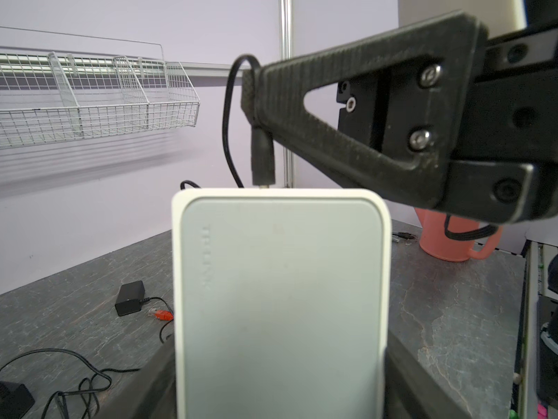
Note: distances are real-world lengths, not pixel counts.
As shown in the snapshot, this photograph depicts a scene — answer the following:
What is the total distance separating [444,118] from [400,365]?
0.266ft

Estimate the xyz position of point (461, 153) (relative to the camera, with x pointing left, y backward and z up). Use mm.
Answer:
(-73, -95, 21)

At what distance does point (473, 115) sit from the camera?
9.2 cm

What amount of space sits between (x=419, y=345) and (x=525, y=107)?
0.345 meters

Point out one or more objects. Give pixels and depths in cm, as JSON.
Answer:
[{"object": "switch", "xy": [281, 308], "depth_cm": 7.4}, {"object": "black plug", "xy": [262, 159], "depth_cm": 8.1}]

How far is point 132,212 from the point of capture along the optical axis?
0.612 metres

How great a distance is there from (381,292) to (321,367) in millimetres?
29

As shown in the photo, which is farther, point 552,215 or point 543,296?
point 543,296

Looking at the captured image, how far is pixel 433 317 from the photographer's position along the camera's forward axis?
369 mm

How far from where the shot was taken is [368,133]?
0.110 m

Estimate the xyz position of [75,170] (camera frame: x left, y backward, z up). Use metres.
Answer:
(0.457, -0.521, 0.083)

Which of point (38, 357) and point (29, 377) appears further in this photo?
point (38, 357)

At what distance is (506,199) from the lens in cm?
8.2

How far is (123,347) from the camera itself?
345 mm

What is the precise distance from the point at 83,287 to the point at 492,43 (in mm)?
632

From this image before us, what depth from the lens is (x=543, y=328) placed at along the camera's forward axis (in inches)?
13.09

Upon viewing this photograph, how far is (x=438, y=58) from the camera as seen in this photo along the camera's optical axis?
8.3 centimetres

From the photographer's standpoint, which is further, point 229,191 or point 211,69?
point 211,69
